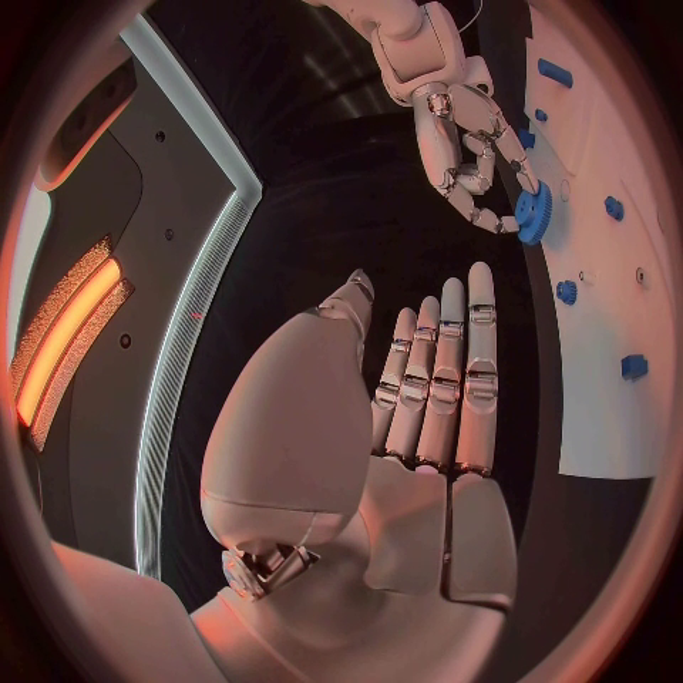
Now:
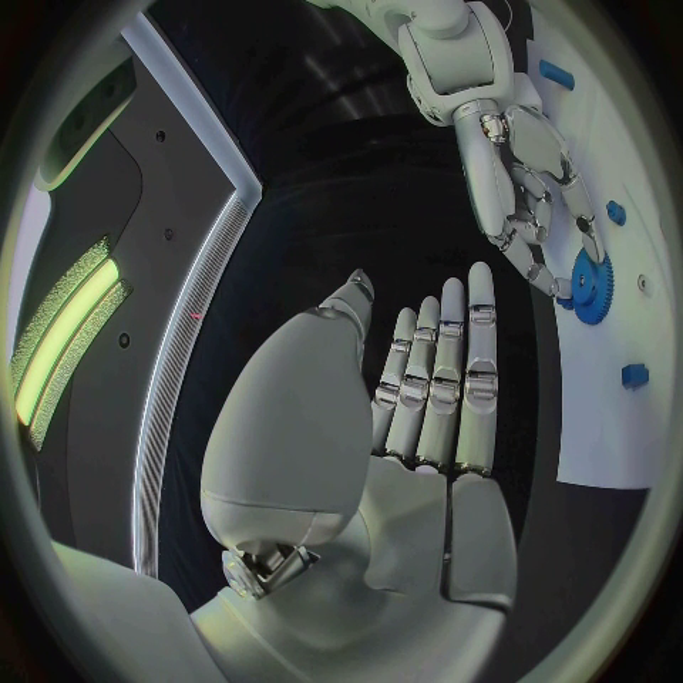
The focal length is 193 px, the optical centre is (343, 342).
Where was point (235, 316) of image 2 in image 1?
[236, 316]
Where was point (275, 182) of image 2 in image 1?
[275, 181]
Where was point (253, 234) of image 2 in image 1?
[253, 233]
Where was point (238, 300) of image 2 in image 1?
[238, 300]
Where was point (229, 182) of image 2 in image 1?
[229, 182]
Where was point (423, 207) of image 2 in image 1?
[422, 205]
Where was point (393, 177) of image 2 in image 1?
[392, 176]
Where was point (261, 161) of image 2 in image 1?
[260, 161]
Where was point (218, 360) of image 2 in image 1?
[219, 360]
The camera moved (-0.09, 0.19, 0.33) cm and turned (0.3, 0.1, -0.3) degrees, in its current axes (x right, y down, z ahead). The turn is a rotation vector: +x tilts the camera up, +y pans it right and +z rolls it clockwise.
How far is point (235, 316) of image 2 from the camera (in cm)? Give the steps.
Match in image 1: (236, 316)
Lens distortion: too large to triangulate
Estimated depth ≈ 102.9 cm
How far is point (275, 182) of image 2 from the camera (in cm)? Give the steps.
Match in image 1: (275, 181)
Lens distortion: too large to triangulate
Estimated depth ≈ 143.9 cm
